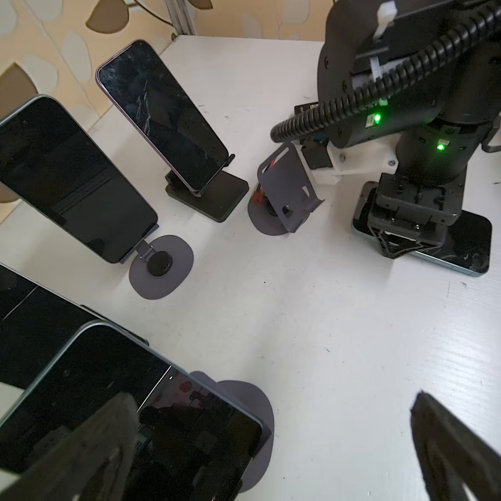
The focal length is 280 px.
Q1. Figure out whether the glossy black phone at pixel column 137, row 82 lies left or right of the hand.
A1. left

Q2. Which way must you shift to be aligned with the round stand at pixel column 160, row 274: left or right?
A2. left

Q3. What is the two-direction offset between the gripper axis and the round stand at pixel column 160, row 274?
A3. 14.1 cm left; 9.5 cm down

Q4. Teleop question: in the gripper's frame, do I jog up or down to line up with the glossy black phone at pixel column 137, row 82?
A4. up

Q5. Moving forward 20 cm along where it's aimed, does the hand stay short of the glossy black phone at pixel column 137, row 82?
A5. yes

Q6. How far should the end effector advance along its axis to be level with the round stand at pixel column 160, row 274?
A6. approx. 24.1 cm

